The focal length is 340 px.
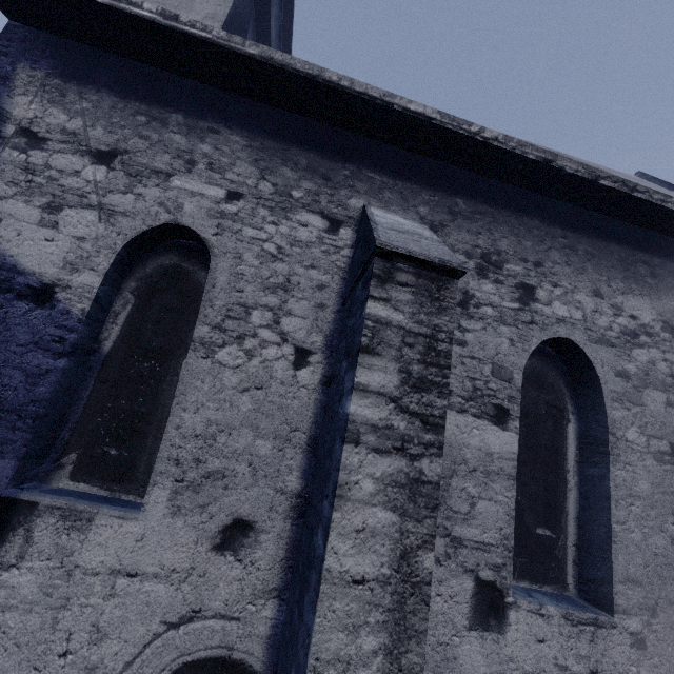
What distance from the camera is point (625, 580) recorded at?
10.8ft

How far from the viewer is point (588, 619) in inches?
124

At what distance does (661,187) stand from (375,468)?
12941 mm

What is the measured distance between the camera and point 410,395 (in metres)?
2.13

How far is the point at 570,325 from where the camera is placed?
3920 mm

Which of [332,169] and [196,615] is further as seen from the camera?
[332,169]

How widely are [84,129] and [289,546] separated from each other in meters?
4.53

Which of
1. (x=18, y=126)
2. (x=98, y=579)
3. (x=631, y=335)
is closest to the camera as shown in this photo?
(x=98, y=579)

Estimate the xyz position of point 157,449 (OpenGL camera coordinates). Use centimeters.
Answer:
(-169, -106, -317)

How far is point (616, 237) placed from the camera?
4.38 m

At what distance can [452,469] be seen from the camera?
328 centimetres

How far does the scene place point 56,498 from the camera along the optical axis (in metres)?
2.69

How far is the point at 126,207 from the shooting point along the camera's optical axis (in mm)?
3338

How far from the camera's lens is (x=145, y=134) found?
11.7 feet

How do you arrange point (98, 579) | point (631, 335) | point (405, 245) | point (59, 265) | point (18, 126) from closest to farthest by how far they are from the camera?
1. point (405, 245)
2. point (98, 579)
3. point (59, 265)
4. point (18, 126)
5. point (631, 335)

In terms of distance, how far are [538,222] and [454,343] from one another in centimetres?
205

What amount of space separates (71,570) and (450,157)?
5.41 metres

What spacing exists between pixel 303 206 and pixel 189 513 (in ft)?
10.3

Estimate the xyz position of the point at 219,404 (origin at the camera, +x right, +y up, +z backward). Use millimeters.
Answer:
(-1062, -614, -3047)

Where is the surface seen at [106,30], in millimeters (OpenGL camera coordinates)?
(-2323, 3099, -3402)

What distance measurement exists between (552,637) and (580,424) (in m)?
2.16

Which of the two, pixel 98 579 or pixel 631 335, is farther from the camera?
pixel 631 335
